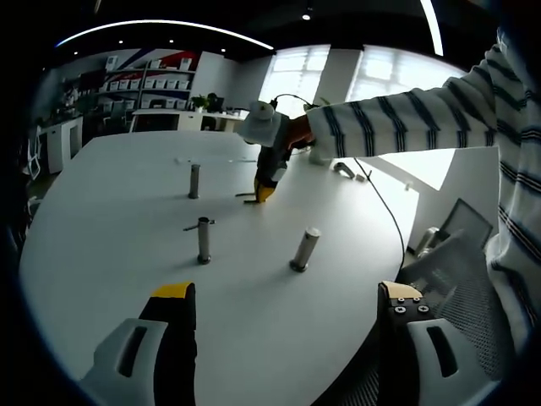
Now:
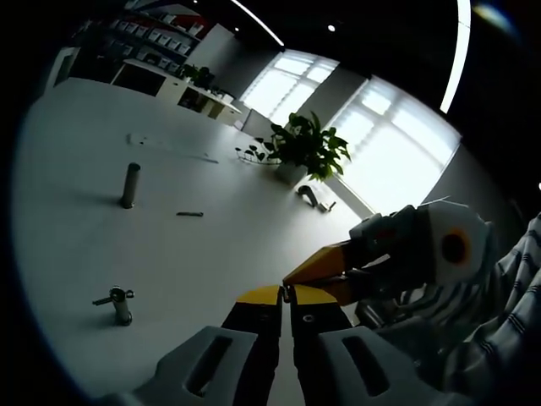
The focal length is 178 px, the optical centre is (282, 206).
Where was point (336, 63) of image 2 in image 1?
[328, 46]
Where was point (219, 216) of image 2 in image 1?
hidden
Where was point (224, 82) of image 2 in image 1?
[235, 100]
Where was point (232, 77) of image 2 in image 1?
[241, 93]
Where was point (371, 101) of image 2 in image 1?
[373, 70]
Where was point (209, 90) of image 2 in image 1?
[224, 112]
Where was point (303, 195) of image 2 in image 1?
[340, 171]
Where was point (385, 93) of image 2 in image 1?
[382, 58]
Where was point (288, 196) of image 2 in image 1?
[326, 174]
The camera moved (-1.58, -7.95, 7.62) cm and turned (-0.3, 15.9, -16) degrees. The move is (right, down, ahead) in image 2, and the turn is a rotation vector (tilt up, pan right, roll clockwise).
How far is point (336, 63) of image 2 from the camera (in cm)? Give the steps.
Same point in image 1: (328, 46)
Lens distortion: too large to triangulate
Estimated depth ≈ 244.3 cm
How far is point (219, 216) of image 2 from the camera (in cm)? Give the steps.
Same point in image 1: hidden, so can't triangulate
Estimated depth ≈ 33.8 cm
